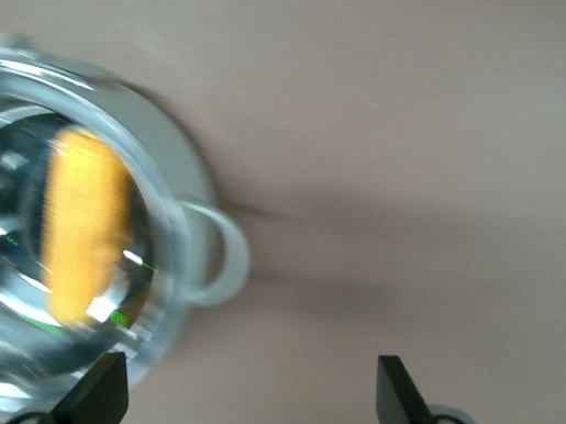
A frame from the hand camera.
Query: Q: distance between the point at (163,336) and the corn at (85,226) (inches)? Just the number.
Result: 4.0
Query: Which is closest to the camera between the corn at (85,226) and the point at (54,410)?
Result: point at (54,410)
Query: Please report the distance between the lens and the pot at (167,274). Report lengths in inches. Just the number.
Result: 11.6
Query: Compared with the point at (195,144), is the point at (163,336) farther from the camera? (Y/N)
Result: N
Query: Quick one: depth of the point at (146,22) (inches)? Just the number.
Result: 14.4
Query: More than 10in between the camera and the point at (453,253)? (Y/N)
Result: Y
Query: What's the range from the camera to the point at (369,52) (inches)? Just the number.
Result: 14.9
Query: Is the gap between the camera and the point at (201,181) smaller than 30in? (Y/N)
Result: Y
